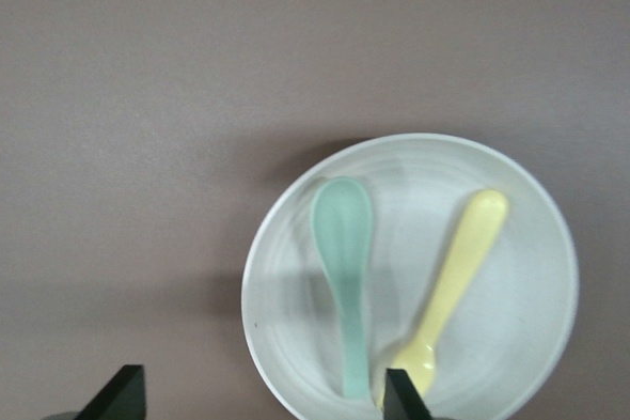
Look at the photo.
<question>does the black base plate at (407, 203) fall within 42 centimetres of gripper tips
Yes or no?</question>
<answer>not found</answer>
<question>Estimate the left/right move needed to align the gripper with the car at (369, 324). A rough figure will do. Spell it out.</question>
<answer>not in this picture</answer>
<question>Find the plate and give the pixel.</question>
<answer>(524, 326)</answer>
